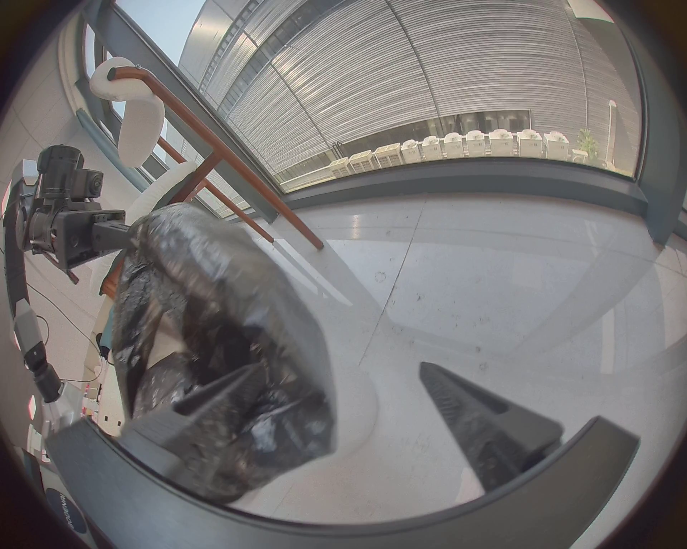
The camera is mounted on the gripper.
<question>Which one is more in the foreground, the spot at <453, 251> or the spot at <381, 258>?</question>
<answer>The spot at <453, 251></answer>
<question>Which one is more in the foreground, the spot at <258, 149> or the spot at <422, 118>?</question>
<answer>The spot at <422, 118></answer>
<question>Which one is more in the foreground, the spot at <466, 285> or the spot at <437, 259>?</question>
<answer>The spot at <466, 285></answer>
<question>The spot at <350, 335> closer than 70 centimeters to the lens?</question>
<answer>Yes</answer>
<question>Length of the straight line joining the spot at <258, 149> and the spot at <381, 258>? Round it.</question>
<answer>81 centimeters</answer>
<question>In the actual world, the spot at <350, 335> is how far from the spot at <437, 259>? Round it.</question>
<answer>24 centimeters</answer>
